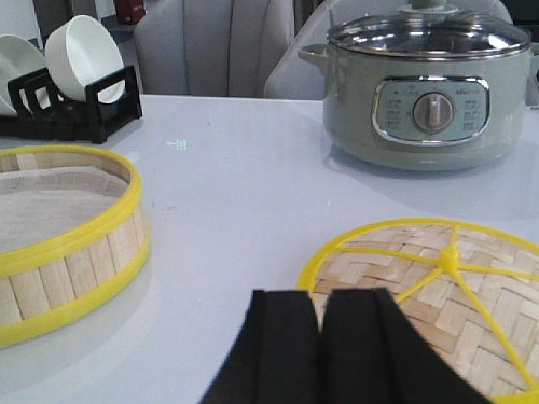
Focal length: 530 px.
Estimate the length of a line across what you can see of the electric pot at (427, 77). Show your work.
Real size ~ 20.7 cm
Edges: (371, 161), (457, 9)
Apparent size = sqrt((457 - 371)**2 + (161 - 9)**2) = 175 px
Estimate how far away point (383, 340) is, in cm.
9.8
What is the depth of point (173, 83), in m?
1.65
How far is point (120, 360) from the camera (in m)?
0.36
